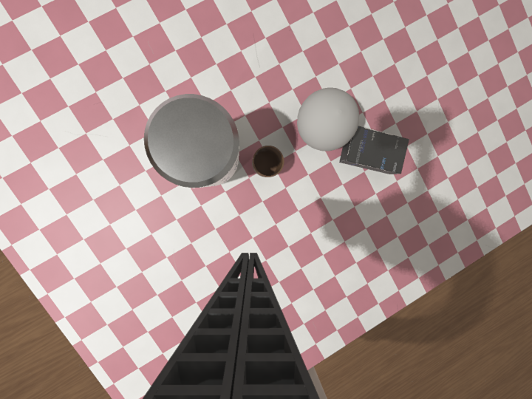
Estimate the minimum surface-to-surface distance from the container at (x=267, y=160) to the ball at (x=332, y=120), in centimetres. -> 3.0 cm
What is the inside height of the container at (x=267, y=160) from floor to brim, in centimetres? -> 2.9 cm
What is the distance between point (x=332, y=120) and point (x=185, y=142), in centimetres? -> 14.5 cm
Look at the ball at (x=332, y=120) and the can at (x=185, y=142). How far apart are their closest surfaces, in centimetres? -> 7.1 cm
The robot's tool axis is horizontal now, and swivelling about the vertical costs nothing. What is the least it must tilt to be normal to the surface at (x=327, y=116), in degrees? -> 68°
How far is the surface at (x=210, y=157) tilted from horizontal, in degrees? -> 0°
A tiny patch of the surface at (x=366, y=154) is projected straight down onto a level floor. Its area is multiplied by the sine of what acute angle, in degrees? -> 90°
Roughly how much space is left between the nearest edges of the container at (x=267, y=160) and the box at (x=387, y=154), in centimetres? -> 7.8 cm
